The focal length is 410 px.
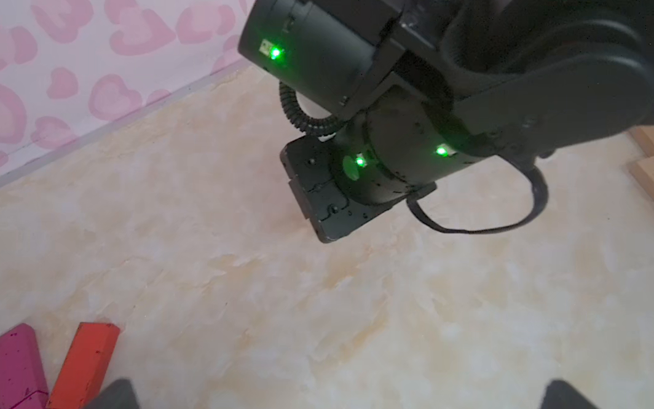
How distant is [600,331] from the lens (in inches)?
12.78

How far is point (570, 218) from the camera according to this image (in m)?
0.375

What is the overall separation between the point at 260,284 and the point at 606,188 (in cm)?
33.4

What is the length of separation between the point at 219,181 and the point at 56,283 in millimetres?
168

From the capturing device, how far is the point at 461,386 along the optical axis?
1.039ft

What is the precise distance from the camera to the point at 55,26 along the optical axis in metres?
0.424

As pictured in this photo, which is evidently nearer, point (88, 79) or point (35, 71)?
point (35, 71)

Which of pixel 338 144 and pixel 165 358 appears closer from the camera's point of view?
pixel 338 144

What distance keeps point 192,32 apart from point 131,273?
282mm

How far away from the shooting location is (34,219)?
43.4 centimetres

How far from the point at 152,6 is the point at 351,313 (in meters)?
0.381

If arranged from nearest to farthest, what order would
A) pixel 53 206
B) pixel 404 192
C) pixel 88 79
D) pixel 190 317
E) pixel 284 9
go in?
1. pixel 284 9
2. pixel 404 192
3. pixel 190 317
4. pixel 53 206
5. pixel 88 79

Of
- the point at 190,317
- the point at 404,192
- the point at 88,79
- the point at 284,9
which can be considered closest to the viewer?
the point at 284,9

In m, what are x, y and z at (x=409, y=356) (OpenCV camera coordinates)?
(0.064, 0.109, 0.331)

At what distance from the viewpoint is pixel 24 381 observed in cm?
33.9

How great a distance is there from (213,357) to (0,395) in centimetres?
15.9

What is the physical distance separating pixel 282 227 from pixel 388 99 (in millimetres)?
246

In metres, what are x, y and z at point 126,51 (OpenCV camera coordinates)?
(-0.234, -0.168, 0.477)

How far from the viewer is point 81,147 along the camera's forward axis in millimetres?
480

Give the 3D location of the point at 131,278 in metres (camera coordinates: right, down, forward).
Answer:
(-0.178, 0.061, 0.390)

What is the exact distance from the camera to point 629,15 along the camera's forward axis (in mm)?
103

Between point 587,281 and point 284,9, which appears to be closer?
point 284,9

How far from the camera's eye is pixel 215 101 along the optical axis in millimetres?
497
